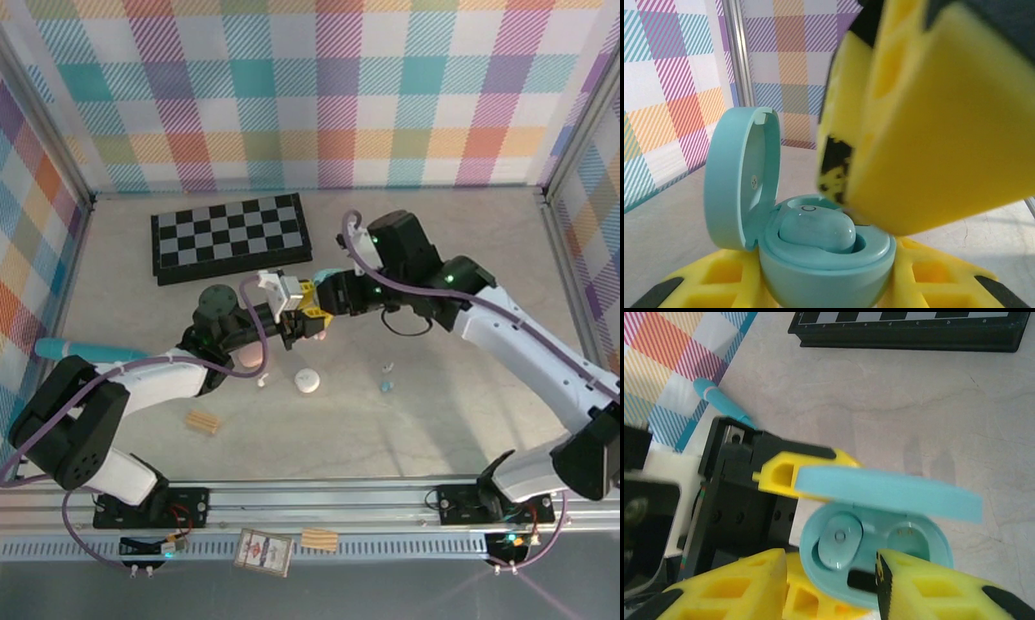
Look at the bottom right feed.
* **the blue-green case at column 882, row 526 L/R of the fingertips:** right
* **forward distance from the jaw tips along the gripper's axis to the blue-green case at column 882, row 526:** 9 millimeters
